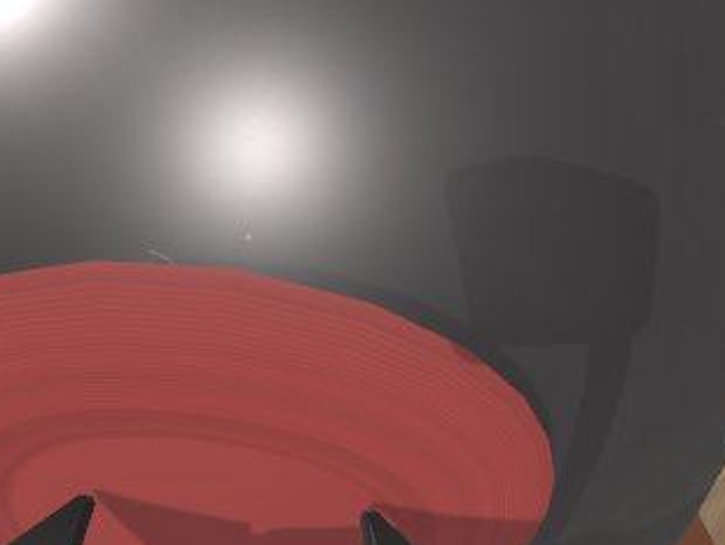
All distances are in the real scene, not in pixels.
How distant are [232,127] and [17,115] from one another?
0.039 meters

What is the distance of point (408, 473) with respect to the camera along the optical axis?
95mm

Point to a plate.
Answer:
[206, 445]

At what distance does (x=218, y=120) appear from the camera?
6.2cm

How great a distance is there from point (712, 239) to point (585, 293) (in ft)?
0.174

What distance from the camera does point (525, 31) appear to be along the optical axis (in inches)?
2.52

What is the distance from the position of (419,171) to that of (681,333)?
0.108m

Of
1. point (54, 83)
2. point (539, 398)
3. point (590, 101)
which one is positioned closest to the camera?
point (54, 83)

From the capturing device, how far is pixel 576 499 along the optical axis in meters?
0.146

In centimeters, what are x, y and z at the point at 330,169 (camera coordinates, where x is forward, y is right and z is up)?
(6.9, -0.5, 1.7)

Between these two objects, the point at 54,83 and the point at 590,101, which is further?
the point at 590,101

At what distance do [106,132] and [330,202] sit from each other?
4.0cm

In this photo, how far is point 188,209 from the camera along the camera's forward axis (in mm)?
67

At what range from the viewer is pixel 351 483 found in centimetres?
10.1

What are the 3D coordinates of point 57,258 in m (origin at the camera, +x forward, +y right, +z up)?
(0.064, -0.057, 0.005)

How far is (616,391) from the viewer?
0.374 ft

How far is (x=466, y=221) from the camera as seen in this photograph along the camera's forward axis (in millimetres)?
78

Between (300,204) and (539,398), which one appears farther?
(539,398)
